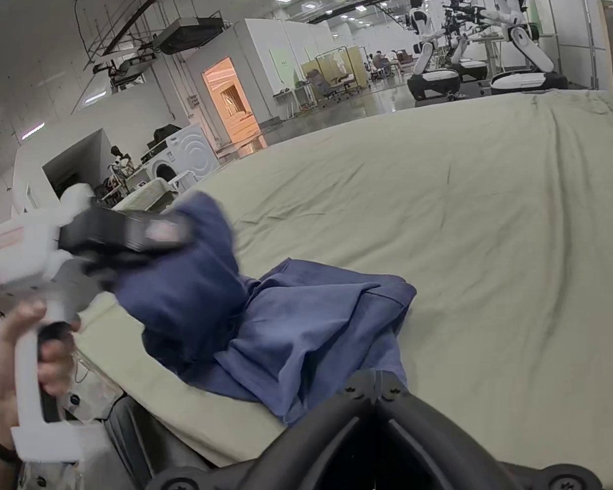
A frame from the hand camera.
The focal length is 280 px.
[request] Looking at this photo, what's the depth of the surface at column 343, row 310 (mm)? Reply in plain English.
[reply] From where the picture was taken, the surface at column 343, row 310 is about 213 mm away.
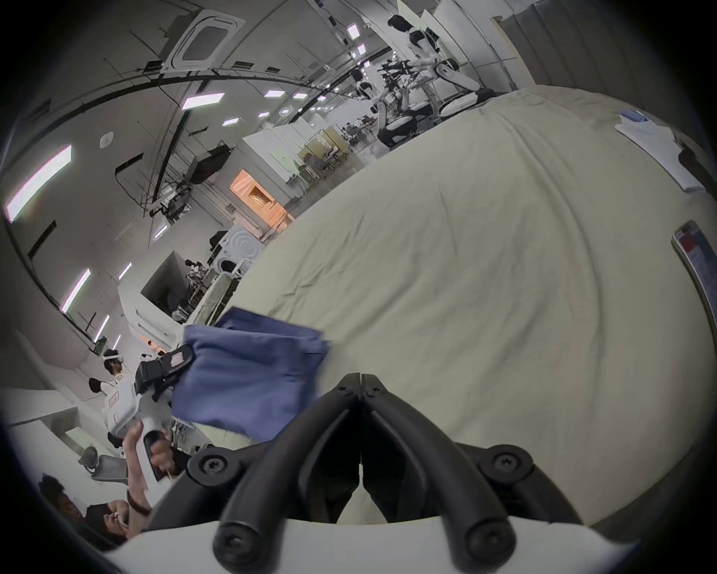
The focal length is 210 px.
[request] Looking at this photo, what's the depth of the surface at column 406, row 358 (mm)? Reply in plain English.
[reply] From where the picture was taken, the surface at column 406, row 358 is about 195 mm away.
